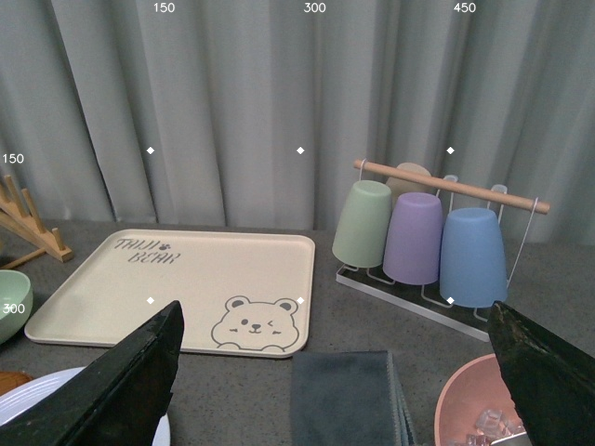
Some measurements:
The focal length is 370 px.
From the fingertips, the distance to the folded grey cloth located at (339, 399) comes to 34 cm.
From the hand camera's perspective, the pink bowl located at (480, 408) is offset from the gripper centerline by 25 cm down.
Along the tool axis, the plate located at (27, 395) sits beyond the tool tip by 16 cm.
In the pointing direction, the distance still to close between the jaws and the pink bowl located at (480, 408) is 14 cm.
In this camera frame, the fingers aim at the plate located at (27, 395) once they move down.
